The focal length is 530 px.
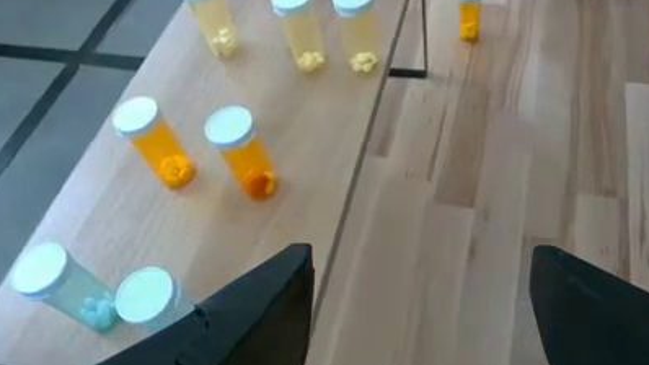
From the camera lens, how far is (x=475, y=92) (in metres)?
0.532

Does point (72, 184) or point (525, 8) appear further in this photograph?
point (525, 8)

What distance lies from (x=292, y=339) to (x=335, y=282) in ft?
1.207

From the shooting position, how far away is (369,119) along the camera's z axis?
1.145 feet

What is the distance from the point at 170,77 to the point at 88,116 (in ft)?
5.272

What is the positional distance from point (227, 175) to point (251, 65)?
3.93 inches

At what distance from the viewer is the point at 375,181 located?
1.632ft

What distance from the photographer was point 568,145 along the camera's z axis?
47.3 cm

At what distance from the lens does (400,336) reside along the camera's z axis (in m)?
0.413

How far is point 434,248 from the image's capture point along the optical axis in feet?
1.468

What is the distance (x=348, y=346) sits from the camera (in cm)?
41.9

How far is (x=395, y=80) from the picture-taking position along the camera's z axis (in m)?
0.565

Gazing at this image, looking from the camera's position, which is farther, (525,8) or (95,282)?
(525,8)

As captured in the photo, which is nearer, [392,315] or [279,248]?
[279,248]

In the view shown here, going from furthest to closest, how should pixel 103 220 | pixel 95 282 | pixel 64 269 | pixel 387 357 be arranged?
pixel 387 357 > pixel 103 220 > pixel 95 282 > pixel 64 269

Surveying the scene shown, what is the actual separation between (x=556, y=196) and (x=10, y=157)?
185.6 centimetres

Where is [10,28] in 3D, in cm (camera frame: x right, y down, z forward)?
(-124.9, -61.9, 225.2)

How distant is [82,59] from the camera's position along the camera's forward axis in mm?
2053

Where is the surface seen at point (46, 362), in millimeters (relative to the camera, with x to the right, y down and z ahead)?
(-149, 97, 303)

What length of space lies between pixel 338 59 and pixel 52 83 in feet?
6.266

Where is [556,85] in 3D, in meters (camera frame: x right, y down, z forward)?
(0.238, -0.099, 0.515)

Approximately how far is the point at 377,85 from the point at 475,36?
26.4 cm

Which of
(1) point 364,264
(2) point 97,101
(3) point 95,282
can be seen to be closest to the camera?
(3) point 95,282
